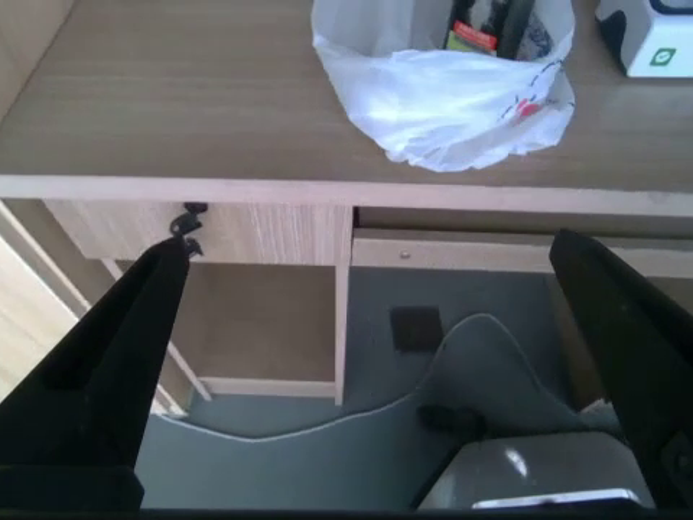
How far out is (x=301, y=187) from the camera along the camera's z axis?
1.284ft

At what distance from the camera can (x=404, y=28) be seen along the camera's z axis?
49.0 cm

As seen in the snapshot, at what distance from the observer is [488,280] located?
1156 millimetres

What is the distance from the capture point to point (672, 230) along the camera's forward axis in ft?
1.61

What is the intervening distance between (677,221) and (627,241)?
5.0 centimetres

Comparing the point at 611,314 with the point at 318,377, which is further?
the point at 318,377

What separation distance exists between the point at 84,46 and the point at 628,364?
1.847ft

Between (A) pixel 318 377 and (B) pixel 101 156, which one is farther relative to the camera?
(A) pixel 318 377

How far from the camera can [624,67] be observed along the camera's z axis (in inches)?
19.44

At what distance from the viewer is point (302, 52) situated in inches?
19.26

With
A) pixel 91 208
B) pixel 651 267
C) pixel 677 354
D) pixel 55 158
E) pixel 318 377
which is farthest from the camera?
pixel 318 377

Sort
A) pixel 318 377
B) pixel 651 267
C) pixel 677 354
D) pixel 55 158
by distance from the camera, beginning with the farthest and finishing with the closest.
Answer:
1. pixel 318 377
2. pixel 651 267
3. pixel 55 158
4. pixel 677 354

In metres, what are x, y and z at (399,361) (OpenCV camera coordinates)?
(0.113, 0.220, 1.033)

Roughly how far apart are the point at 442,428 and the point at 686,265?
57.3cm

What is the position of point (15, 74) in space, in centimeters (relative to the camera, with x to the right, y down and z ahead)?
(-31.3, -17.5, 43.6)

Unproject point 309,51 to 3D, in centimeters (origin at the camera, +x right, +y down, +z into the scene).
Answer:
(-3.8, -21.4, 49.1)

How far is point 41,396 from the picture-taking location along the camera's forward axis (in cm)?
7.6

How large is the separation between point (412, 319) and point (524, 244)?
0.62 m

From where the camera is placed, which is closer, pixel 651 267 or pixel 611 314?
pixel 611 314

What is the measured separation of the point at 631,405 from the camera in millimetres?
99

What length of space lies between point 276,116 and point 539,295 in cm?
89.2

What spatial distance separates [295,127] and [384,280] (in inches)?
29.80

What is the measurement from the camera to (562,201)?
40.5 cm
